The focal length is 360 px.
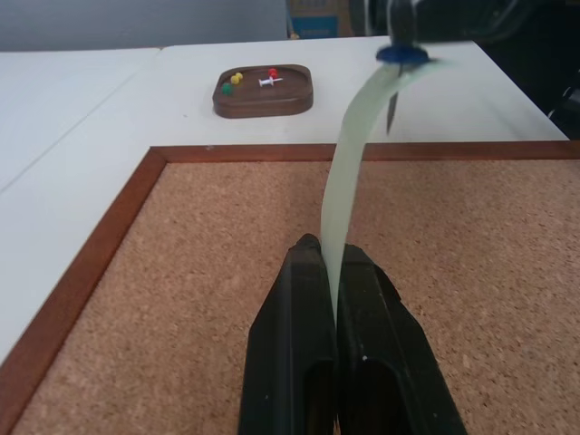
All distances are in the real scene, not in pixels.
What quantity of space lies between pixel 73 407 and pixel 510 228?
7.70 inches

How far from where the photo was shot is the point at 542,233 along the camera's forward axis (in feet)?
0.544

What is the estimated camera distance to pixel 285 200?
0.196 meters

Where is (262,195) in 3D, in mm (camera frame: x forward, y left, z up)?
(201, 15, 14)

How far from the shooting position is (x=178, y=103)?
341mm

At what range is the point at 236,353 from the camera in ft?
0.428

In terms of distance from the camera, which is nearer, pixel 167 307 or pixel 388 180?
pixel 167 307

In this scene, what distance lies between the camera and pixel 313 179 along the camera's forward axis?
0.209 meters

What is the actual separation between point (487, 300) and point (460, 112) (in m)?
0.198

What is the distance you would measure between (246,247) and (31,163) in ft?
0.701

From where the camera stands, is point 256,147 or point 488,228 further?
point 256,147

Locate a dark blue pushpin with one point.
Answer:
[402,54]

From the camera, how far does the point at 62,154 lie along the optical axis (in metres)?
0.280

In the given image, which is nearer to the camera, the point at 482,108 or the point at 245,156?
the point at 245,156

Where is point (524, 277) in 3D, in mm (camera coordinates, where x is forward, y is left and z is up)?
(148, -98, -24)

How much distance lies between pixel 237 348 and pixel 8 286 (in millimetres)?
132

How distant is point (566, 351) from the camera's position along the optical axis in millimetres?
123

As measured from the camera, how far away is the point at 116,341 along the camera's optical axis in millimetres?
137

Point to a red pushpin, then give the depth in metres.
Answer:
[273,72], 0.344 metres

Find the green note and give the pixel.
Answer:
(349, 163)
